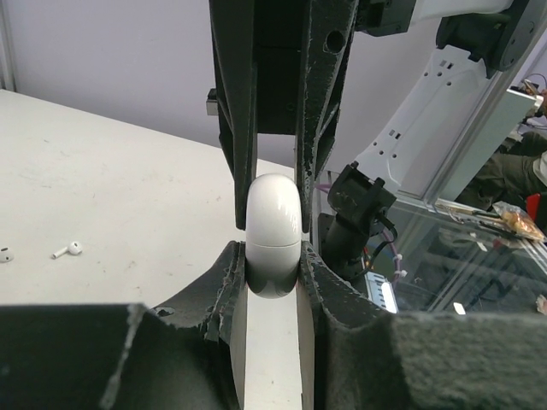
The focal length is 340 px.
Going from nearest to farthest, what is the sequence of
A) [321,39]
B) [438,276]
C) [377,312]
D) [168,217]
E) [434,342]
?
[434,342]
[377,312]
[321,39]
[168,217]
[438,276]

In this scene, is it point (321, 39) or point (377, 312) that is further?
point (321, 39)

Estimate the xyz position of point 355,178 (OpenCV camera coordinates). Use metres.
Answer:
(0.114, -0.041, 0.464)

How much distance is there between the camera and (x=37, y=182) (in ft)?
1.650

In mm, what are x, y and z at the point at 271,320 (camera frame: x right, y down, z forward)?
(-3, 137, 407)

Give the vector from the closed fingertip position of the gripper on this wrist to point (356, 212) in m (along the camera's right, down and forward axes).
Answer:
(0.114, -0.013, 0.311)

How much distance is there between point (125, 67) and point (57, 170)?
30.7 cm

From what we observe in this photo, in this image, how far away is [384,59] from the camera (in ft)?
2.238

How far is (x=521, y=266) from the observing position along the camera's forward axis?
0.670m

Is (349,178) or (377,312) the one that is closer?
(377,312)

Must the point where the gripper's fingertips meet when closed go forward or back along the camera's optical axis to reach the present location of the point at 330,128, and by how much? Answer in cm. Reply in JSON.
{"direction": "forward", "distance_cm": 4.4}

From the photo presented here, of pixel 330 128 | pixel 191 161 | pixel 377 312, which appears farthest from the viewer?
pixel 191 161

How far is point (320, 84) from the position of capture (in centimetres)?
14.1

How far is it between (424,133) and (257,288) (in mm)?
395

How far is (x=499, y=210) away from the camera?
0.848m

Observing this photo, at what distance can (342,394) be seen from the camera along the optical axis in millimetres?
54

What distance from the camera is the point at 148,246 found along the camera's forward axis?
45.5 centimetres

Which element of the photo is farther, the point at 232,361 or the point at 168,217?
the point at 168,217

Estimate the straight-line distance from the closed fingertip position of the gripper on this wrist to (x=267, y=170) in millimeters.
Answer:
592

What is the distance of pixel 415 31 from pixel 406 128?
1.108ft

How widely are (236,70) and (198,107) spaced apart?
2.149 feet

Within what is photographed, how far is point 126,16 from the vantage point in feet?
2.202

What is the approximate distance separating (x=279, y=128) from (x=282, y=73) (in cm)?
3.3

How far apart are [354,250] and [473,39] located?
0.313 m

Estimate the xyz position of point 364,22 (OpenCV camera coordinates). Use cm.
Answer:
(6.7, -13.7, 24.5)

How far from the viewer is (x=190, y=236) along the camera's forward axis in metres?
0.493

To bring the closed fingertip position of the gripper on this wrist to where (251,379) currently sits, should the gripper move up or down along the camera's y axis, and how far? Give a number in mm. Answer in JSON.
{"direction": "down", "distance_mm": 157}
